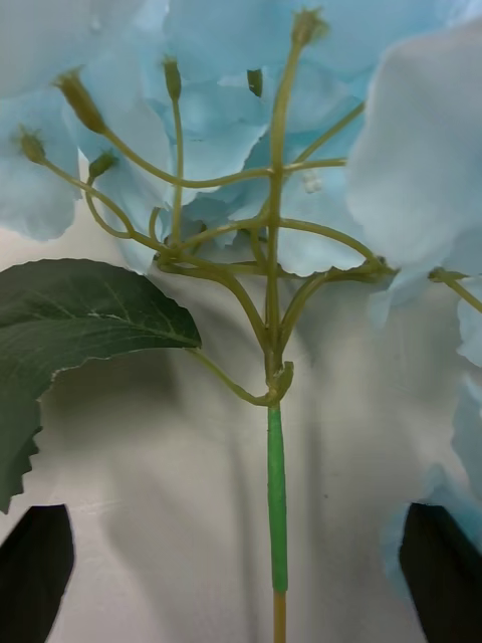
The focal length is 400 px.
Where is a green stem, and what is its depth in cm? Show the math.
Pixel: (276, 480)
Endpoints: (273, 407), (280, 592)
Apparent size = sqrt((280 - 273)**2 + (592 - 407)**2) = 185 px
Physical size ~ 5.3 cm
Distance = focal length * physical size / apparent size = 400 * 5.3 / 185 = 11.5 cm
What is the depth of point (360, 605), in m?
0.12
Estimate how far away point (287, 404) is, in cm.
12.6
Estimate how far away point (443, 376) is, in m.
0.13
